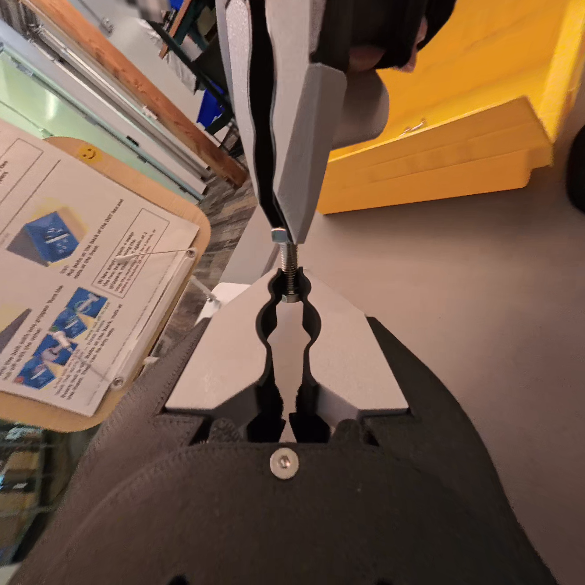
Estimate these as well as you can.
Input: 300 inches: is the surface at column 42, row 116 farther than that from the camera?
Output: nope
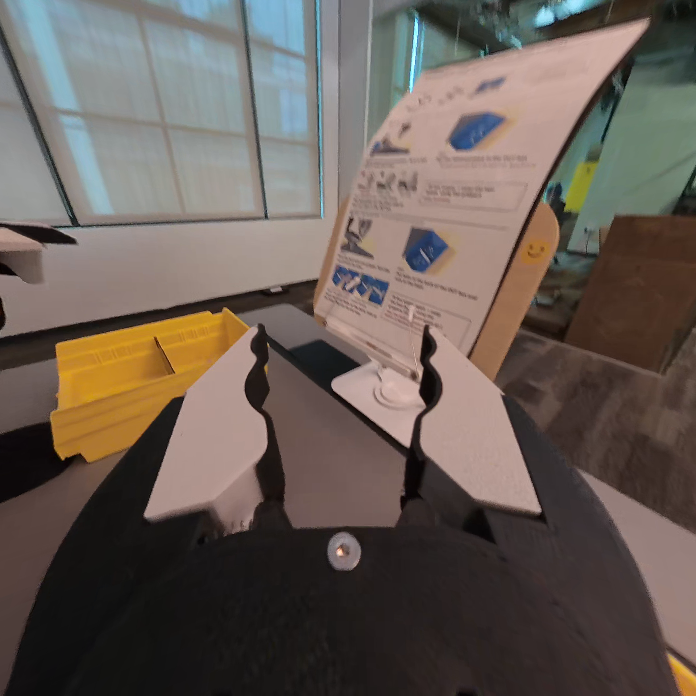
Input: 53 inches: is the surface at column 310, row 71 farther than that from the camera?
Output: yep
